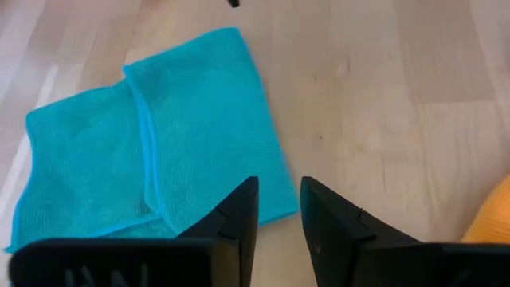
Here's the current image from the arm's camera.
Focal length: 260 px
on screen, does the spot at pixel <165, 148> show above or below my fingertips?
The spot at pixel <165, 148> appears above the fingertips in the image.

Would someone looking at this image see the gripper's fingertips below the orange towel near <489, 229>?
No.

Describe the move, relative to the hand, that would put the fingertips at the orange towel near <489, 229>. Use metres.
The fingertips need to go 0.101 m right, 0.024 m down and 0.005 m forward.

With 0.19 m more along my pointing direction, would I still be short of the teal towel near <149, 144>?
No

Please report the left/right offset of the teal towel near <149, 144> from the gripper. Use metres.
0.094 m left to line up with the teal towel near <149, 144>.

